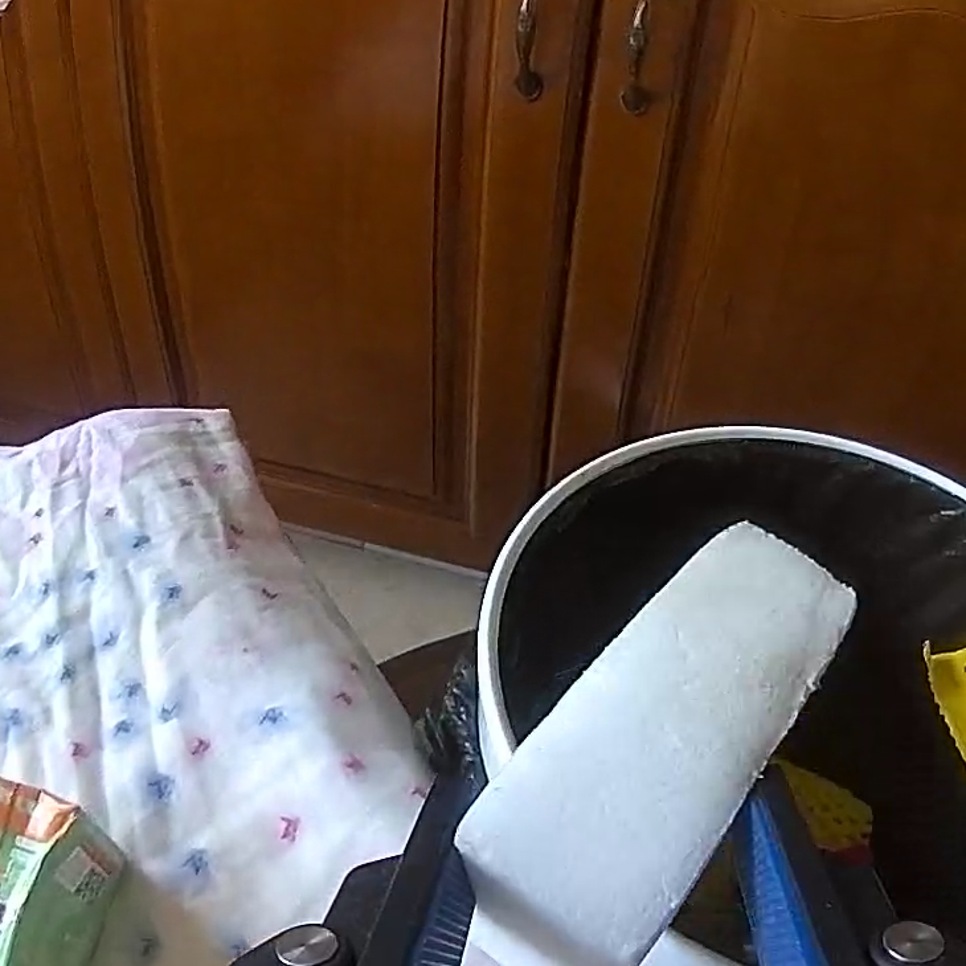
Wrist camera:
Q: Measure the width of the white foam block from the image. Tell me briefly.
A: Maybe 3.0 cm.
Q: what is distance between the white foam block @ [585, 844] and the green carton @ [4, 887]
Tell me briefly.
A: Straight line: 14.6 cm.
